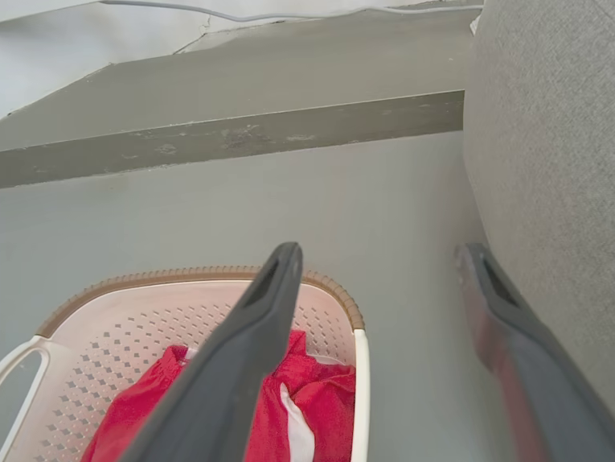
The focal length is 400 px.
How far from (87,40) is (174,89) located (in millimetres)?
245

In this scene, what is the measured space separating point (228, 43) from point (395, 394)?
707 mm

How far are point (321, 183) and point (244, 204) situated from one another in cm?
11.9

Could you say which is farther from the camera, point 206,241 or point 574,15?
point 206,241

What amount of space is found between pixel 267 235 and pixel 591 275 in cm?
42.9

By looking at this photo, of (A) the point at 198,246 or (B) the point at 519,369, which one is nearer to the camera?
(B) the point at 519,369

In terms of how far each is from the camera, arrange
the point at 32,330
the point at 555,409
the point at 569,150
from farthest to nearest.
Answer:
the point at 32,330 → the point at 569,150 → the point at 555,409

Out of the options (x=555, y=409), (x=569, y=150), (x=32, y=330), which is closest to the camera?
(x=555, y=409)

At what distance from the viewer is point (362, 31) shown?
70.8 centimetres

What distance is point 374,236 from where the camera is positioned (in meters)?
0.515

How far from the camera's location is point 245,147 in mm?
663

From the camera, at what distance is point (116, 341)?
0.414m

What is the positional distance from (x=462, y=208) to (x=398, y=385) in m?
0.244

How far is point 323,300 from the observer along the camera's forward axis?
1.118ft

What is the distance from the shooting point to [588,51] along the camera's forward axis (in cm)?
18.9

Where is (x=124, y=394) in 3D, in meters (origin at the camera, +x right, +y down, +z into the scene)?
(-0.174, 0.157, 0.407)

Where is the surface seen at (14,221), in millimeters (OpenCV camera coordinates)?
(-483, -16, 716)

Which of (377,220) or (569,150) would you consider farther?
(377,220)

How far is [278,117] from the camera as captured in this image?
0.614 m

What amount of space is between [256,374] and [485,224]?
12.38 inches

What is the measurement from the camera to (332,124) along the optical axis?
0.616 m

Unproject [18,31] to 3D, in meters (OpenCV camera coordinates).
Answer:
(-0.503, -0.349, 0.734)

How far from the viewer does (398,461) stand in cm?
35.7
